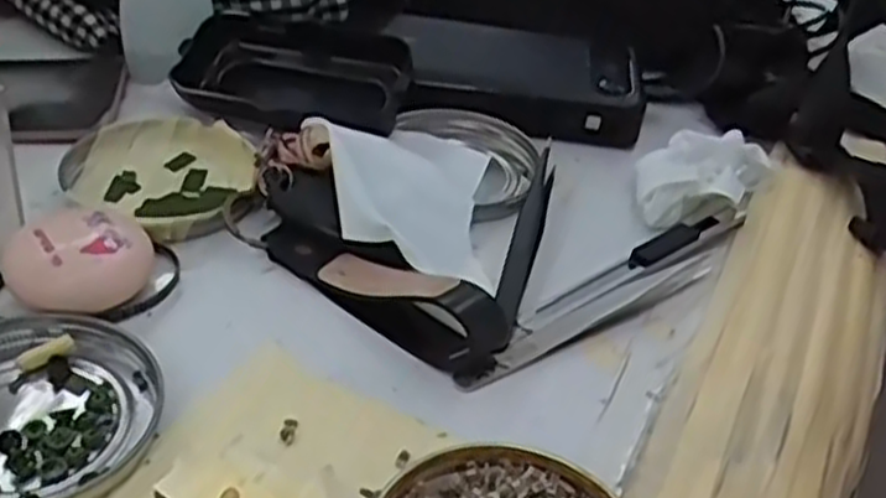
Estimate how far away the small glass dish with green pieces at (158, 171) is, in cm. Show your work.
Opposite edges: (59, 178), (255, 178)
Physical span across the view ~ 8.3 cm
Span in the image = 255 - 59 = 196 px
Focal length ~ 920 px
Distance from the camera = focal length * physical span / span in the image = 920 * 8.3 / 196 = 39.0 cm
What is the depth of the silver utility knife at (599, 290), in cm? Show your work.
Opposite edges: (453, 377), (713, 248)
Physical span across the view ~ 11.2 cm
Span in the image = sqrt((713 - 453)**2 + (377 - 248)**2) = 290 px
Distance from the camera = focal length * physical span / span in the image = 920 * 11.2 / 290 = 35.5 cm
